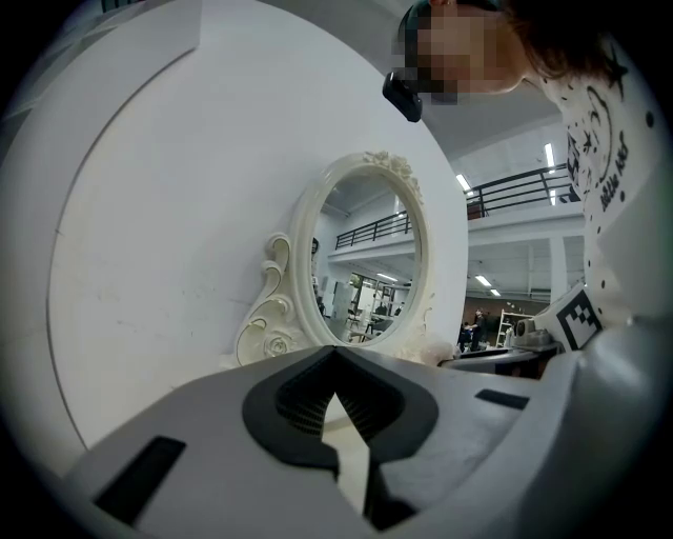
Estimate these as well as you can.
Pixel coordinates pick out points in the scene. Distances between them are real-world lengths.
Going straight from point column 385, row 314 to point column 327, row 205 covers 38.1 centimeters.
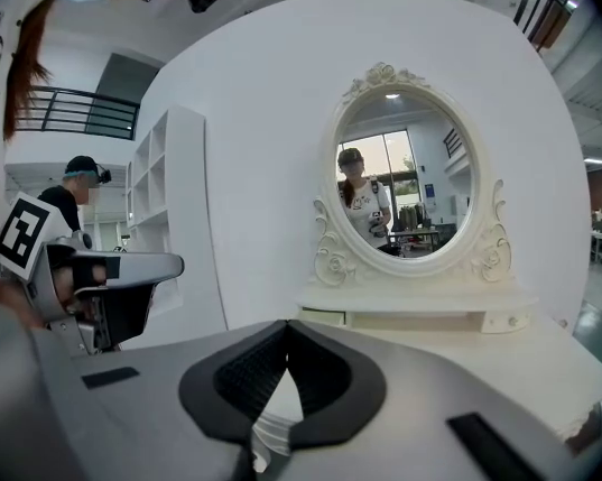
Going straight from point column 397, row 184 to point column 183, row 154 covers 105.6 centimeters.
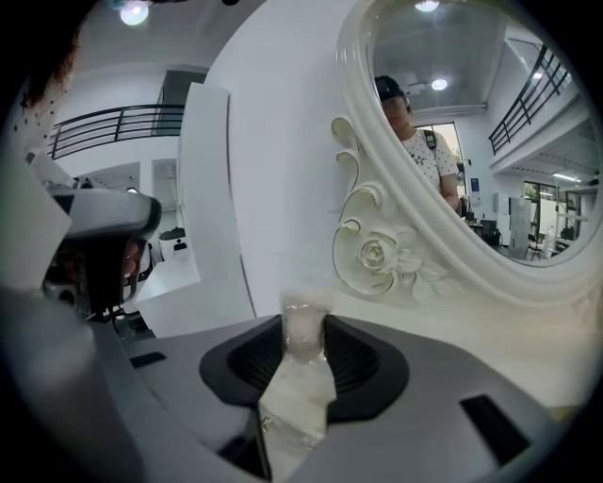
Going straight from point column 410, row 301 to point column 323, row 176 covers 29.0 centimeters.
